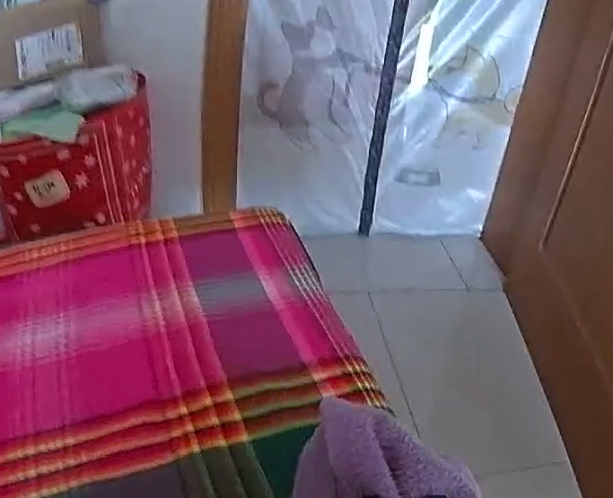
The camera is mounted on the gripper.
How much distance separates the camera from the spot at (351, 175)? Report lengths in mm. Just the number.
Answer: 1564
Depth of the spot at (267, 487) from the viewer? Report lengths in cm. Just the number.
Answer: 17.7
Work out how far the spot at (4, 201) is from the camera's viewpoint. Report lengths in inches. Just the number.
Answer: 35.3
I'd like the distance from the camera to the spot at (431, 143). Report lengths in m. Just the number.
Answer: 1.549
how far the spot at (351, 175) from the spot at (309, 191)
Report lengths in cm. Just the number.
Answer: 12.7
